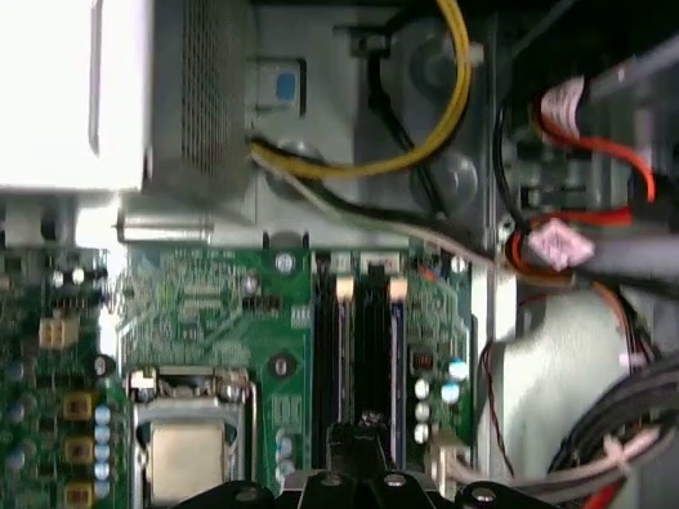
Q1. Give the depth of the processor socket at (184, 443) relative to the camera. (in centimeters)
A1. Approximately 20.7 cm.

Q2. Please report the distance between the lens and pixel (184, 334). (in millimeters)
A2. Its depth is about 213 mm.

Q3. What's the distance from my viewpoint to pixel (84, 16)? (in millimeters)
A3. Estimated at 70 mm.

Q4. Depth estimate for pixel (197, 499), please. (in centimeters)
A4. Pixel (197, 499) sits about 10.4 cm away.

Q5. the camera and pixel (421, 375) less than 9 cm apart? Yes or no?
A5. no

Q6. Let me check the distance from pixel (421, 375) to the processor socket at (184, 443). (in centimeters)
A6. I get 10.1 cm.

